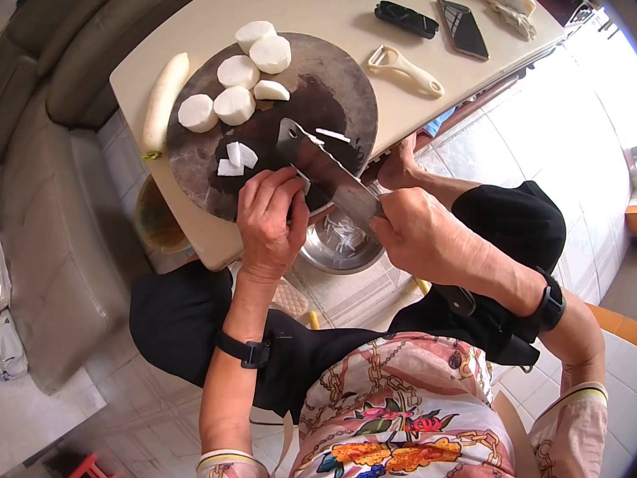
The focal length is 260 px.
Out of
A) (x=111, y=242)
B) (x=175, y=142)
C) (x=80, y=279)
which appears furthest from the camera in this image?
(x=111, y=242)

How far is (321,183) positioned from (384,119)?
5.71 inches

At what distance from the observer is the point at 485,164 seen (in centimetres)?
77.4

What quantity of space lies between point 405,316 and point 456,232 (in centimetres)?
32.7

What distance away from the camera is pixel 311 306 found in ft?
2.726

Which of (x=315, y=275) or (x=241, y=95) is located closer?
(x=241, y=95)

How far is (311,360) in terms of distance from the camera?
39.7cm

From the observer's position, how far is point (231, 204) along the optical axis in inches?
12.89

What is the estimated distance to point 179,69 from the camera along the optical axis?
337mm

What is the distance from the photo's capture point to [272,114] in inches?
12.66

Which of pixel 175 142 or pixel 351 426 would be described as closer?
pixel 351 426

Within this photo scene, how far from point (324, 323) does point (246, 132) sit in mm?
669

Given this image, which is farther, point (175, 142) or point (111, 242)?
point (111, 242)

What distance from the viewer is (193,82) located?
33.2cm

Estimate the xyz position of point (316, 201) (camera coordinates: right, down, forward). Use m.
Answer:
(-0.002, -0.045, 0.319)

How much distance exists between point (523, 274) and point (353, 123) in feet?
0.853

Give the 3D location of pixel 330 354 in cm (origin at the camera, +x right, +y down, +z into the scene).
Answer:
(2.4, 19.6, 41.4)

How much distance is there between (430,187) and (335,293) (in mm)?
454

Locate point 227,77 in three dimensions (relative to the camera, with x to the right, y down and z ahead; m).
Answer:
(-0.120, -0.230, 0.298)

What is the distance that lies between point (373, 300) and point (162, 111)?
76.5 cm

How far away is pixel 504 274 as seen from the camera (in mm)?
167

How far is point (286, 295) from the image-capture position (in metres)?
0.818

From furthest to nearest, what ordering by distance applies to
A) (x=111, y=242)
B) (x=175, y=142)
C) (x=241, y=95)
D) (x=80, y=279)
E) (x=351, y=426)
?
(x=111, y=242) → (x=80, y=279) → (x=175, y=142) → (x=241, y=95) → (x=351, y=426)
